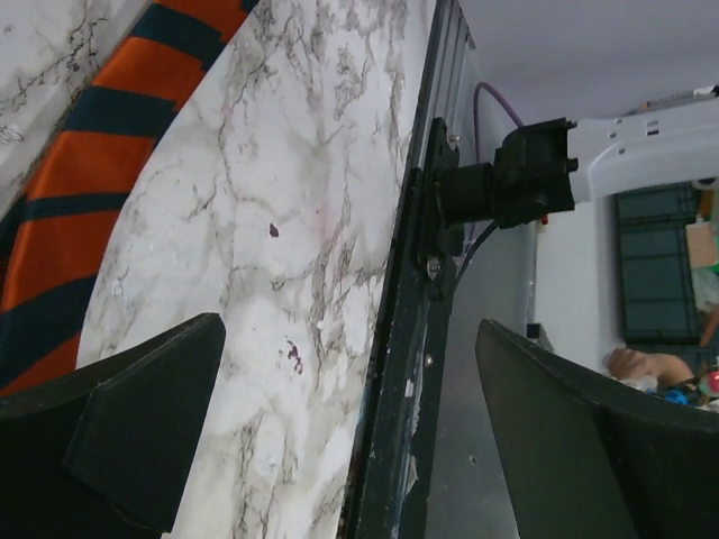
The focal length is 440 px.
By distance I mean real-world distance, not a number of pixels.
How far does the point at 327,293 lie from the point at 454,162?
1.020 ft

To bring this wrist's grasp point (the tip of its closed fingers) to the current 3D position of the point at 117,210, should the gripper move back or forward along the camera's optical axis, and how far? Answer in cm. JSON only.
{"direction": "forward", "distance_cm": 3.3}

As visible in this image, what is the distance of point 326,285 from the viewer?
322mm

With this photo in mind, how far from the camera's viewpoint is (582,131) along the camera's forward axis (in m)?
0.40

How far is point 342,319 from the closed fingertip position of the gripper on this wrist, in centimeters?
18.8

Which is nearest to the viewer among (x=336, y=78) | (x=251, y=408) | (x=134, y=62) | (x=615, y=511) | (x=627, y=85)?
(x=615, y=511)

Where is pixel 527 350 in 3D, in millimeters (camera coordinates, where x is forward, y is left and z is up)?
(109, -41, -19)

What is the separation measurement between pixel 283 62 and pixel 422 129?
233 mm

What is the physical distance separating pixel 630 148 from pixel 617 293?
2.12m

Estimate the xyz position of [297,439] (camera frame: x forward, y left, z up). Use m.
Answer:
(0.284, 0.042, -0.107)

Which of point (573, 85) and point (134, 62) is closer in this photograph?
point (134, 62)

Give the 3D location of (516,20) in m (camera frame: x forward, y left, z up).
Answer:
(0.610, -0.215, 0.356)

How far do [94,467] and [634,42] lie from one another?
0.76 meters

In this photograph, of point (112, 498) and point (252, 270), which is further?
point (252, 270)

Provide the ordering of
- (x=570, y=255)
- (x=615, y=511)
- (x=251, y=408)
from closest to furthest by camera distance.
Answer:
1. (x=615, y=511)
2. (x=251, y=408)
3. (x=570, y=255)

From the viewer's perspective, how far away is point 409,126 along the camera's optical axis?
1.518 ft

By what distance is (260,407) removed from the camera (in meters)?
0.26

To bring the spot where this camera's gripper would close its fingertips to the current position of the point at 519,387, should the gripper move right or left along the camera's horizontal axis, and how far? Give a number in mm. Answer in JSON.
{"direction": "right", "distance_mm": 44}

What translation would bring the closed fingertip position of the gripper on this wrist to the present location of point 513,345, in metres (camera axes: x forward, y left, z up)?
(-0.035, -0.046, 0.000)

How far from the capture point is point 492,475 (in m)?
0.63

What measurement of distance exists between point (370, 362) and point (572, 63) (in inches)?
22.26

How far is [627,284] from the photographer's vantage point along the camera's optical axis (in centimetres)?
218.4

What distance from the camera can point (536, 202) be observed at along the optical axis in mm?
412

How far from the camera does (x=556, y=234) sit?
8.038 ft

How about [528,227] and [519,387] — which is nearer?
[519,387]

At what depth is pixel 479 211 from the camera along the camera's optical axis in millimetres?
462

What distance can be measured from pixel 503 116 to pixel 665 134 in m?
0.42
